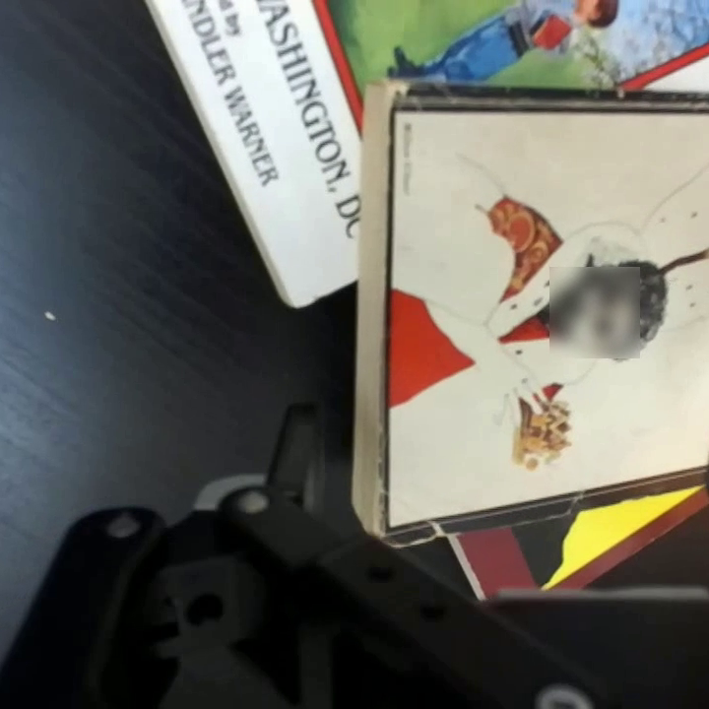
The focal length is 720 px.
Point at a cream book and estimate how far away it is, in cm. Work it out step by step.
Pixel: (654, 257)
Edge pixels: (661, 491), (676, 95)
Size in pixels = √((676 − 661)² + (491 − 95)²) = 396 px
True size ≈ 10.8 cm
Depth = focal length × true size ÷ size in pixels = 720 × 10.8 ÷ 396 = 19.6 cm
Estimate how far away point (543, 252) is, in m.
0.17
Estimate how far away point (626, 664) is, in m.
0.09
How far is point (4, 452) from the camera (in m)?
0.17
